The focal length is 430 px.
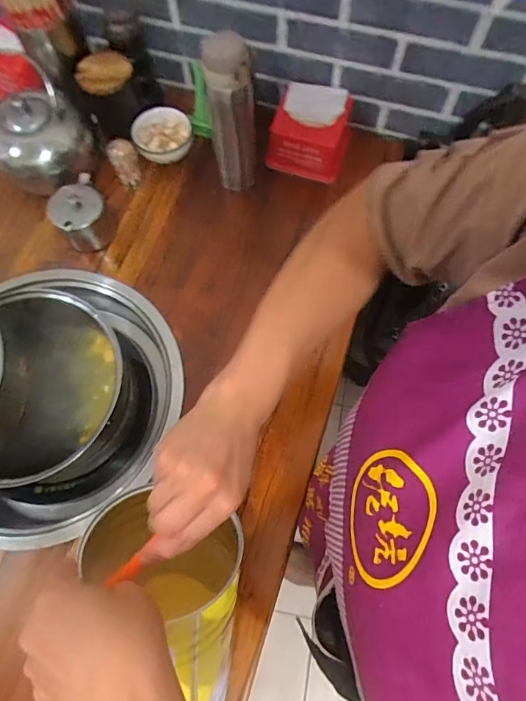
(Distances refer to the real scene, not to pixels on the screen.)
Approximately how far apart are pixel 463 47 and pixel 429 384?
58.5 centimetres

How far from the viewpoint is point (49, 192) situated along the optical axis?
27.46 inches

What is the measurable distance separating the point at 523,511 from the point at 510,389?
0.057 meters

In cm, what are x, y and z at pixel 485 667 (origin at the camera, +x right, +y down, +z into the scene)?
(9.0, 12.8, 17.1)

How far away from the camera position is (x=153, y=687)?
23.3 cm

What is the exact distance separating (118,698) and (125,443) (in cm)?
43.0

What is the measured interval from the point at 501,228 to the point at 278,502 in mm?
433

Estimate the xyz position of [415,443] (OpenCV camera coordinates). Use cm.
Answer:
(8.8, 5.4, 24.6)

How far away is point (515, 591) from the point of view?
170mm

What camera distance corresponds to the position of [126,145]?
669 millimetres

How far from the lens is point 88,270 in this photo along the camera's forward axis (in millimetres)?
675

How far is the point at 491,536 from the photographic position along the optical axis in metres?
0.186

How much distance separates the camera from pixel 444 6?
564 mm

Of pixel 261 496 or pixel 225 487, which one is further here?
pixel 261 496

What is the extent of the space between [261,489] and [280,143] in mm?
532

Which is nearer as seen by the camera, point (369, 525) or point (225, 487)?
point (369, 525)

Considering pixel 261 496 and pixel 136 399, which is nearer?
pixel 261 496

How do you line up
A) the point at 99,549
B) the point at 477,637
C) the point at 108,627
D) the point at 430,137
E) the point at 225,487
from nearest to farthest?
the point at 477,637
the point at 108,627
the point at 225,487
the point at 99,549
the point at 430,137

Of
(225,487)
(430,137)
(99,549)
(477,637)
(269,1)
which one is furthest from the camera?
(430,137)

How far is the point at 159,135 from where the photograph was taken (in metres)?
0.717

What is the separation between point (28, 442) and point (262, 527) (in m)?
0.322

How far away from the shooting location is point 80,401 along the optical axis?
2.006ft

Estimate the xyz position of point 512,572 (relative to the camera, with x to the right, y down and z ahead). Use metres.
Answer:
(0.102, 0.090, 0.173)
